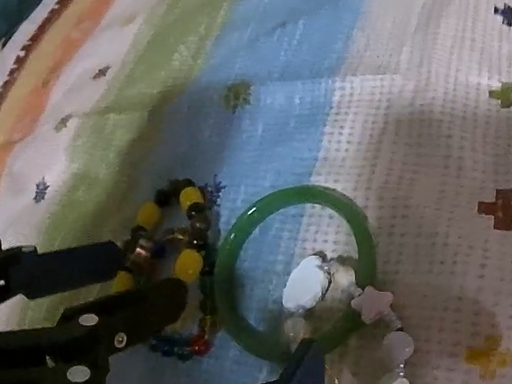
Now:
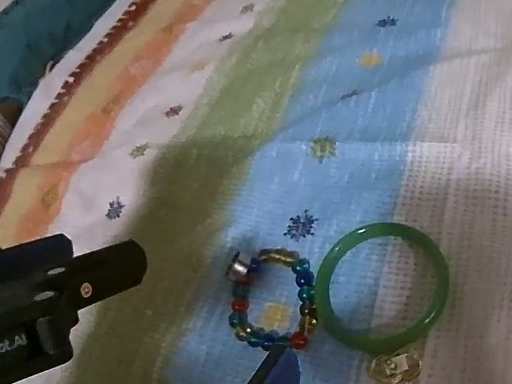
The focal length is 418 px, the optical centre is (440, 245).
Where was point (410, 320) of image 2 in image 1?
[327, 320]
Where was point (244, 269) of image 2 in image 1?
[147, 254]
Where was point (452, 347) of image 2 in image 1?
[379, 362]
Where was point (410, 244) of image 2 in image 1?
[331, 214]
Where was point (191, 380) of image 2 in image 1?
out of view
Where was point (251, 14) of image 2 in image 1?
out of view
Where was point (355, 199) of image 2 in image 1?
[268, 157]
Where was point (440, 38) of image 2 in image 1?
out of view
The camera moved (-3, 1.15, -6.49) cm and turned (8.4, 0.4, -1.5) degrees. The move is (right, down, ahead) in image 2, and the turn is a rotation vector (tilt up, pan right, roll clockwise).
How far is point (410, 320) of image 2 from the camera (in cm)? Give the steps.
In image 1: (327, 320)
Lens distortion: too large to triangulate
Depth ≈ 21.1 cm
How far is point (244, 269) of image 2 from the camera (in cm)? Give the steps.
In image 1: (147, 254)
Lens distortion: too large to triangulate
Depth ≈ 23.1 cm
